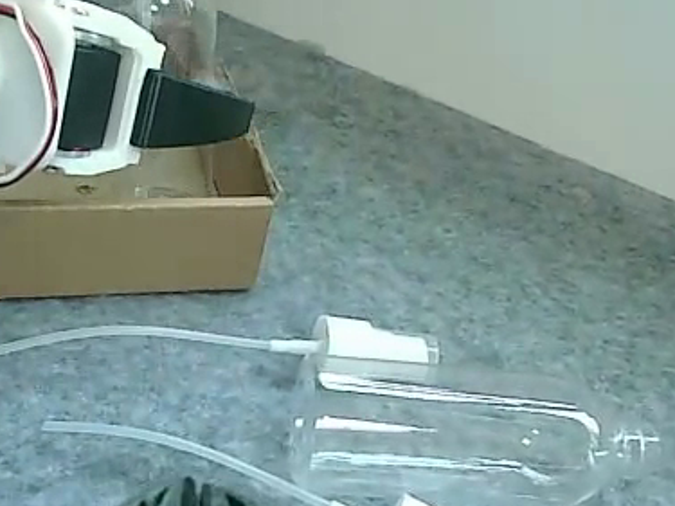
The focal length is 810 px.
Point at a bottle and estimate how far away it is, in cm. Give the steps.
Position in the image: (389, 431)
Edge pixels: (292, 425), (657, 443)
Size in pixels = sqrt((657 - 292)^2 + (443 - 425)^2) = 365 px
Physical size: about 13.0 cm
Distance from the camera = focal length * physical size / size in pixels = 810 * 13.0 / 365 = 28.8 cm
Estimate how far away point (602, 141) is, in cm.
42.2
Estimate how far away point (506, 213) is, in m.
0.379
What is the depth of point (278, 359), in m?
0.285
